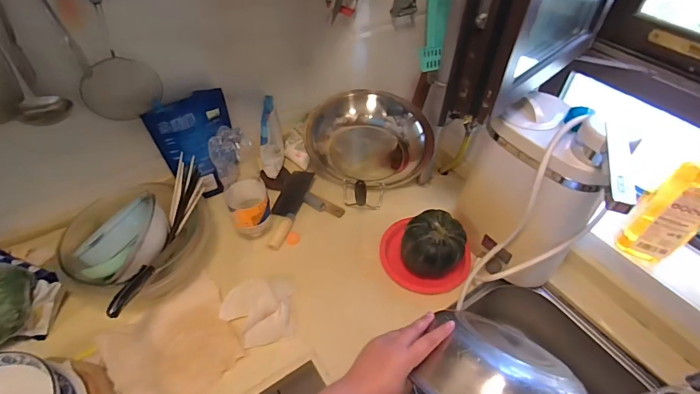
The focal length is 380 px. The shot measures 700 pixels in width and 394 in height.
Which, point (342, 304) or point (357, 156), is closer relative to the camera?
point (342, 304)

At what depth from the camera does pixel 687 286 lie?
70.7 centimetres

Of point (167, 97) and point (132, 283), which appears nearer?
point (132, 283)

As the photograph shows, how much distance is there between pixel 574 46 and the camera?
2.252 ft

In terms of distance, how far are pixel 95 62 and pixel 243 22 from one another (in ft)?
1.212

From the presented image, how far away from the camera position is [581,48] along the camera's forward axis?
710 millimetres

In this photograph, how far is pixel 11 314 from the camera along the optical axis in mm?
660

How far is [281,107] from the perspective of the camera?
3.501 ft

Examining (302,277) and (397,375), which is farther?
(302,277)

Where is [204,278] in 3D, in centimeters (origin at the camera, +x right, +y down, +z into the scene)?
(-30.9, 17.3, 79.9)

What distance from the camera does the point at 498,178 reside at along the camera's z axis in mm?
724

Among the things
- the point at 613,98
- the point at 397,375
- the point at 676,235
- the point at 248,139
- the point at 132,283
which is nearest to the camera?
the point at 397,375

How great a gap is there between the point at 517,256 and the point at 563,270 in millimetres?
156

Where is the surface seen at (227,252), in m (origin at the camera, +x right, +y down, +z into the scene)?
(-0.278, 0.125, 0.853)

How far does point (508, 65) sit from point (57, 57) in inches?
31.44

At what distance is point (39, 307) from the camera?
2.337ft

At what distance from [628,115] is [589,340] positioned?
457mm

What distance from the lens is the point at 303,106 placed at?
107.2 cm

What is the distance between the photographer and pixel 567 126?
59.9 cm

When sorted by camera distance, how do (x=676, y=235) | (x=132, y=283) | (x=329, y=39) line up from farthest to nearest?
(x=329, y=39) > (x=676, y=235) > (x=132, y=283)

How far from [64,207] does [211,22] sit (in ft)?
1.854

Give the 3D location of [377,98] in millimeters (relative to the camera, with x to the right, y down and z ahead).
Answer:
(61, -223, 856)

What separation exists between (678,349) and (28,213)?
4.411ft
